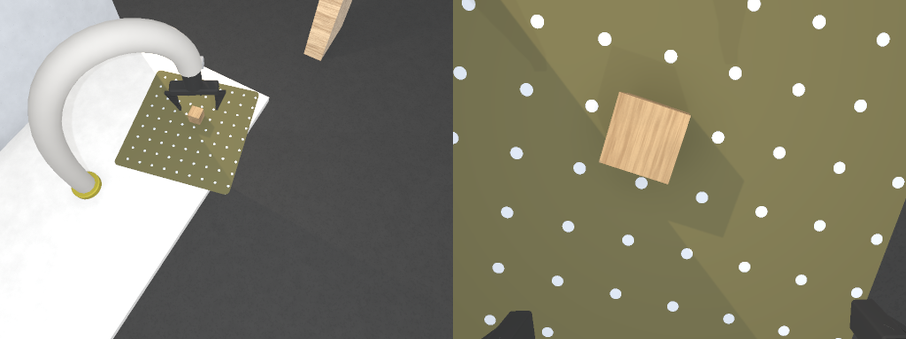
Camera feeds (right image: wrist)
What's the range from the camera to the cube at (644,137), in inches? approximately 7.7 inches
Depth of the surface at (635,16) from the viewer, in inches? approximately 8.7 inches
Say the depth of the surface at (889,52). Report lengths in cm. approximately 22.4 centimetres
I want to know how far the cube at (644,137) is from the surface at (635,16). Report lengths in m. approximately 0.085 metres
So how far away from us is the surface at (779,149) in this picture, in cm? approximately 23.7 centimetres
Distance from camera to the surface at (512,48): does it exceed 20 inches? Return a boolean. false
